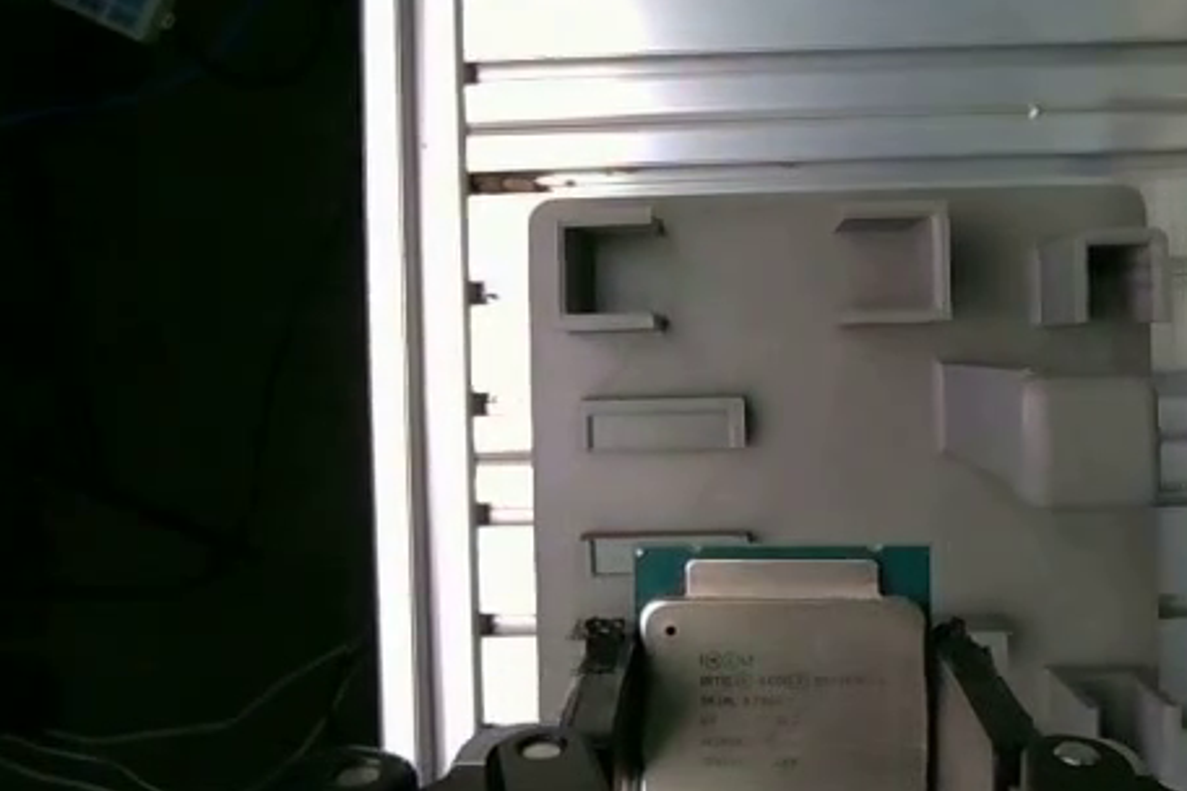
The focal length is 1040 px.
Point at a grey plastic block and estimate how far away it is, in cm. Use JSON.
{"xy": [1105, 274], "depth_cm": 34.9}
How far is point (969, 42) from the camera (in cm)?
36.7
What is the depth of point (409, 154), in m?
0.37
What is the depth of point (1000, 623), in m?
0.36
